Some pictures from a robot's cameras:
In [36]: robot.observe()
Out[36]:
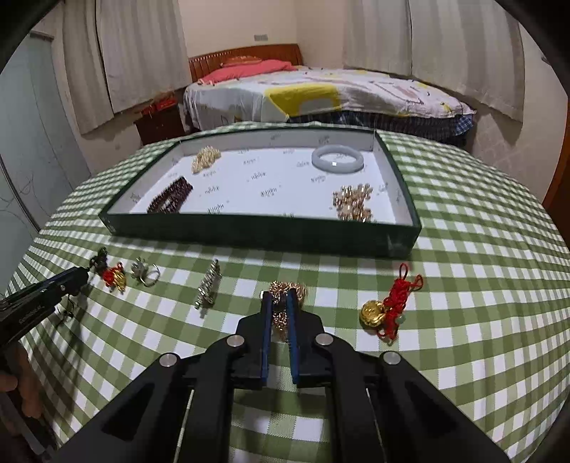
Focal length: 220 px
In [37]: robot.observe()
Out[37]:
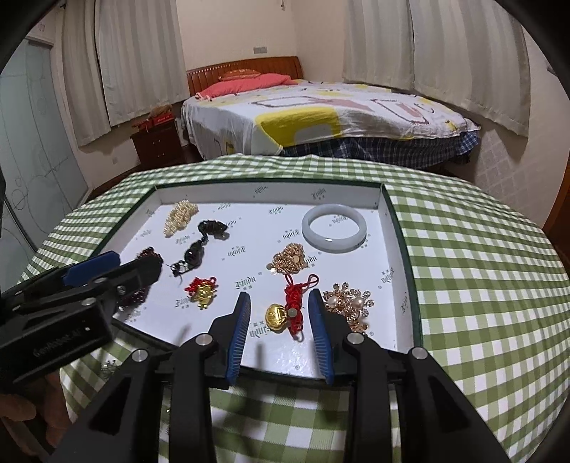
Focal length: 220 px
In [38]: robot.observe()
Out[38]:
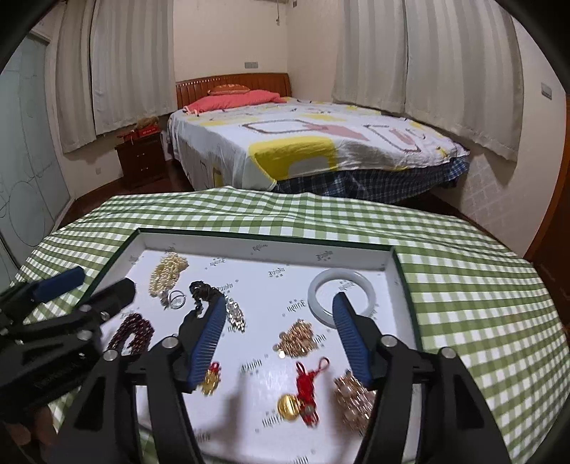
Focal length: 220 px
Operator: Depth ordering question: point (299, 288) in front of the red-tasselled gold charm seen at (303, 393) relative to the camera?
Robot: No
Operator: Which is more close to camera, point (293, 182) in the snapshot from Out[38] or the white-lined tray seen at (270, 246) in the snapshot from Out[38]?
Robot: The white-lined tray seen at (270, 246) in the snapshot from Out[38]
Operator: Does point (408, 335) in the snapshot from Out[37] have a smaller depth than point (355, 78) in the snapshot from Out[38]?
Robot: Yes
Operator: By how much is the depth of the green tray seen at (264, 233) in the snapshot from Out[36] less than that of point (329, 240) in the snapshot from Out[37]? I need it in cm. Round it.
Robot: 4 cm
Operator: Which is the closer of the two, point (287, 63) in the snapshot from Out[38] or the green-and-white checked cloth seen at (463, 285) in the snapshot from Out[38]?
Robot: The green-and-white checked cloth seen at (463, 285) in the snapshot from Out[38]
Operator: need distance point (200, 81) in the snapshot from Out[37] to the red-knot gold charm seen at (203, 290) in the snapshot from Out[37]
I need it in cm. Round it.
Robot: 250 cm
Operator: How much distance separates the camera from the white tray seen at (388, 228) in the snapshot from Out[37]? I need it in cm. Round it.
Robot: 20 cm
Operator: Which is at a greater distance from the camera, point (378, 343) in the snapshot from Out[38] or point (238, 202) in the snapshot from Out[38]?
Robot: Point (238, 202) in the snapshot from Out[38]
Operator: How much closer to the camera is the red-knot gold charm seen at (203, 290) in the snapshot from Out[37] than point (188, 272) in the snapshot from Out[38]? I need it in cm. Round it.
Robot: 7 cm
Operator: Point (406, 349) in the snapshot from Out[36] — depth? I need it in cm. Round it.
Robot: 11 cm
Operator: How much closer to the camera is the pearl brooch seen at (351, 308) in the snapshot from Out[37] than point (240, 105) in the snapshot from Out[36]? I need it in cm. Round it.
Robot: 44 cm
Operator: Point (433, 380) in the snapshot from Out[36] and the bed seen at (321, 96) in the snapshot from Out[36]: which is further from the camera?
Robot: The bed seen at (321, 96) in the snapshot from Out[36]
